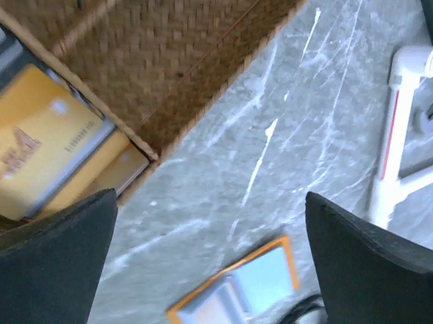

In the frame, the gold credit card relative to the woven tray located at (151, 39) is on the left.
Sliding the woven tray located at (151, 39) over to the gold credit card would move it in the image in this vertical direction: down.
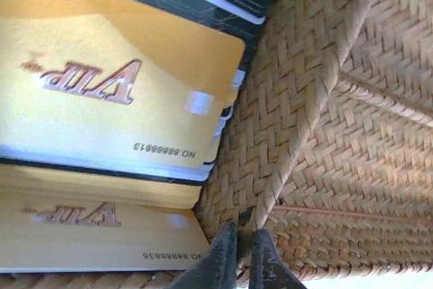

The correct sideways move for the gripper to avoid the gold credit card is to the right.
